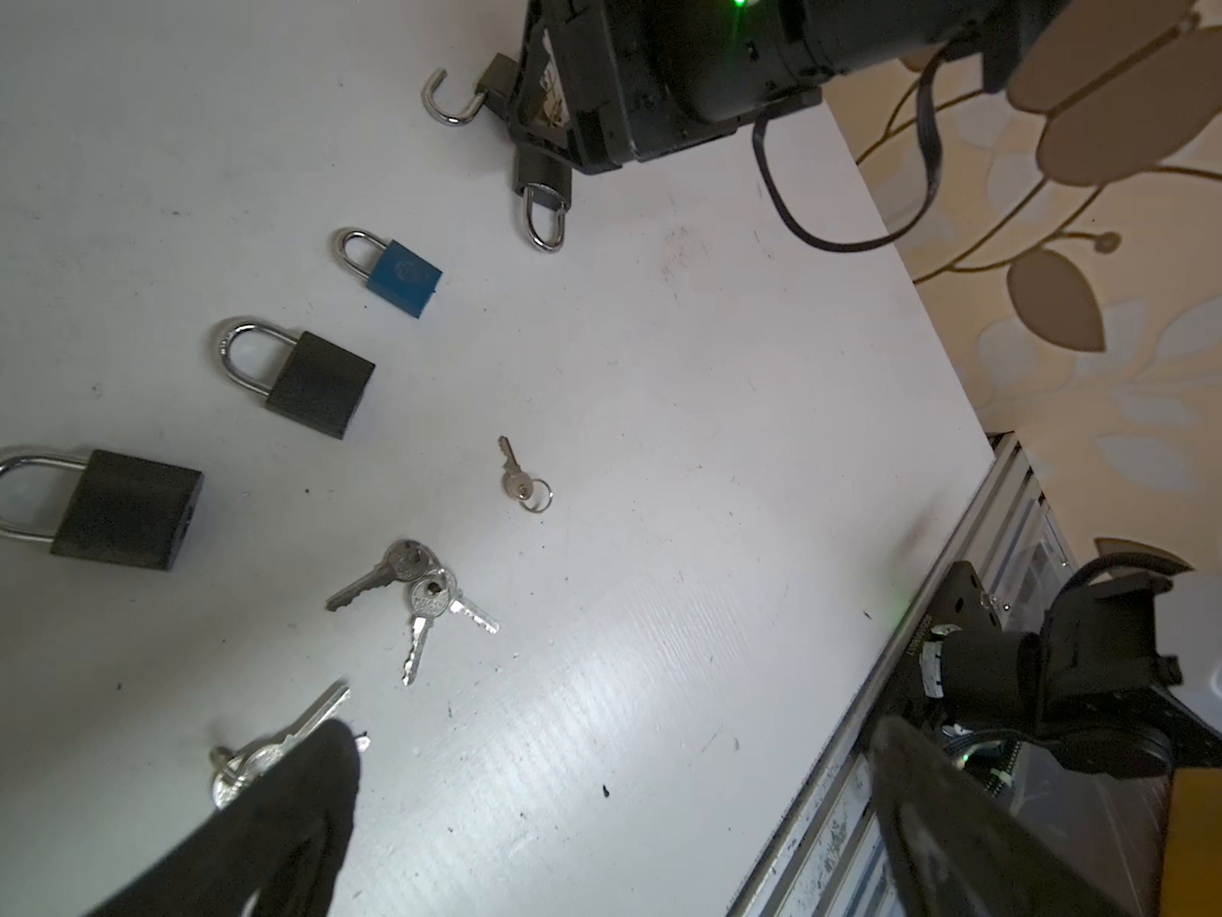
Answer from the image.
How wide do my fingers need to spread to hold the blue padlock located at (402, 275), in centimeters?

2.4 centimeters.

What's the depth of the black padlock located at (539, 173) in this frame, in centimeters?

27.8 centimeters.

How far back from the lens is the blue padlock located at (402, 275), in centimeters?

22.6 centimeters.

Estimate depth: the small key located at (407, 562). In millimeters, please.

209 millimeters.

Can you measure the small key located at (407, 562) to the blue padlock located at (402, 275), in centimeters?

11.7 centimeters.

